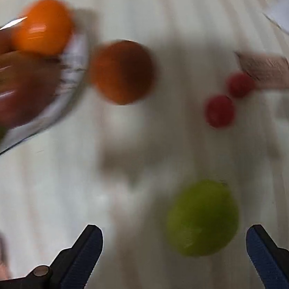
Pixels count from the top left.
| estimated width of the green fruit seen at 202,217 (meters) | 0.06 |
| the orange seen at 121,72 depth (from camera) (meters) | 0.14 |
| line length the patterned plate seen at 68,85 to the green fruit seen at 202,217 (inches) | 6 |
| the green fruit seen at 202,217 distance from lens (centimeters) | 14 |
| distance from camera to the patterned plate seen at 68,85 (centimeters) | 16 |
